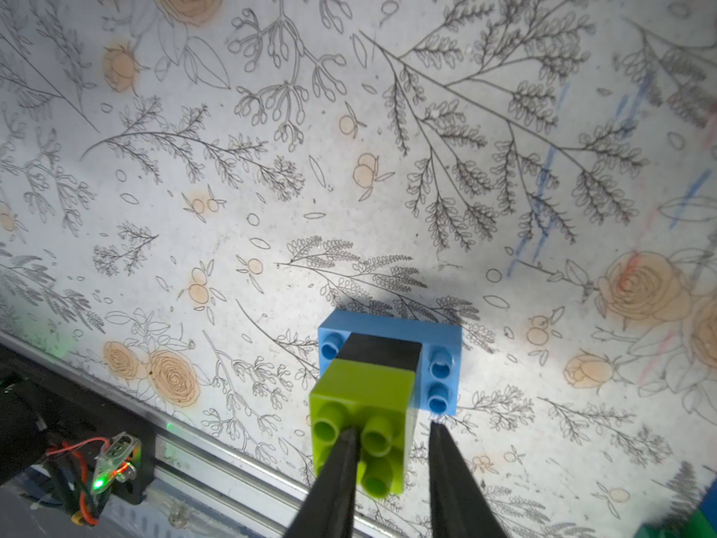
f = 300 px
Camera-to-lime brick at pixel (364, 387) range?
approximately 0.100 meters
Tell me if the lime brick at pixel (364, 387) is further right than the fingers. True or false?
false
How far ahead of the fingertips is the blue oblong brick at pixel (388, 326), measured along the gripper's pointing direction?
approximately 0.049 meters
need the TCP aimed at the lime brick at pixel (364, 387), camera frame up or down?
up
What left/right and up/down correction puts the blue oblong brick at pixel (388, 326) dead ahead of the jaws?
0.003 meters left, 0.005 meters up
